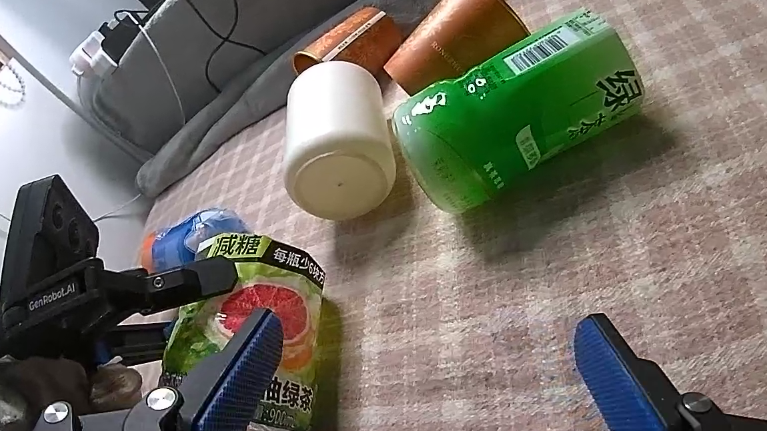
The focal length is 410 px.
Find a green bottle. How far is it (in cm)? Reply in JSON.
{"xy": [476, 131], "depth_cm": 17.5}
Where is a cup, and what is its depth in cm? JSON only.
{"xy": [473, 22], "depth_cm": 22.8}
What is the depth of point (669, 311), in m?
0.14
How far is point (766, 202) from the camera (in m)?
0.13
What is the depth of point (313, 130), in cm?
22.5
